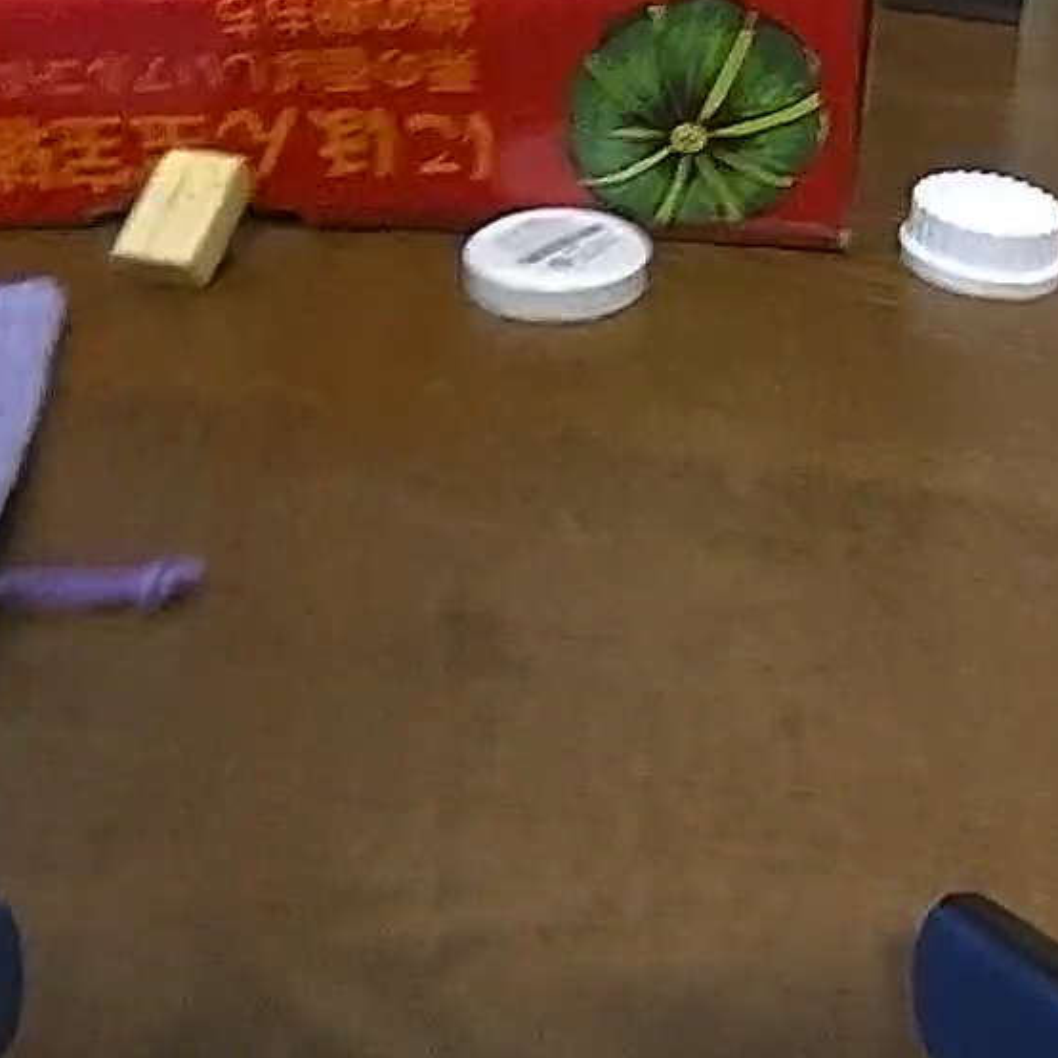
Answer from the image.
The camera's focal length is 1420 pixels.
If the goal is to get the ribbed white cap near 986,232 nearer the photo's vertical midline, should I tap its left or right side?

Right

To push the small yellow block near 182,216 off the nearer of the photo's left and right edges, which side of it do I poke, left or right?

Right

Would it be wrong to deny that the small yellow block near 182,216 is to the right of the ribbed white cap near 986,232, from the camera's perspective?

No

